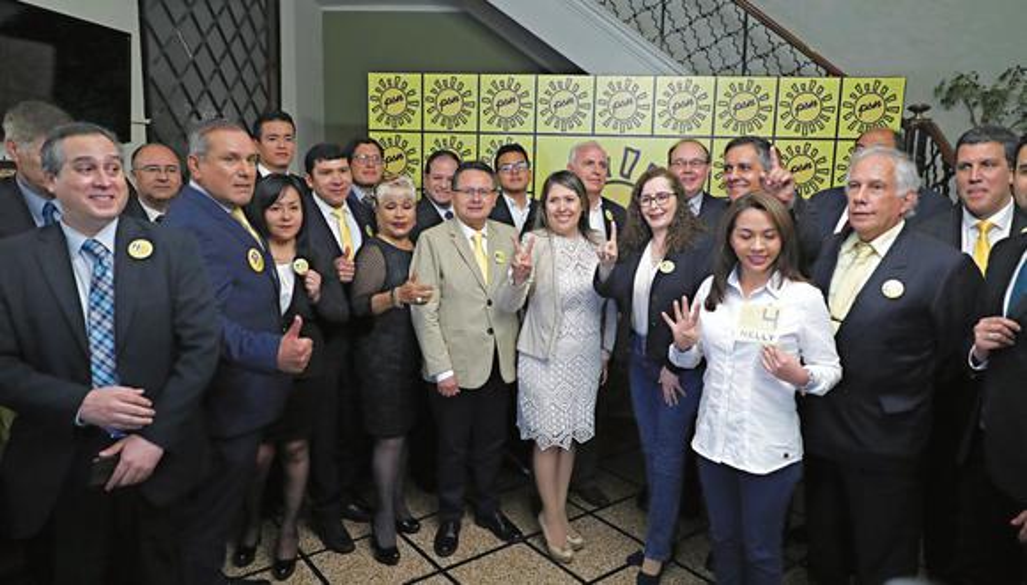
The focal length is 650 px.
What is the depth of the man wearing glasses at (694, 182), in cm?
263.9
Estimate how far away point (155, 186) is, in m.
2.789
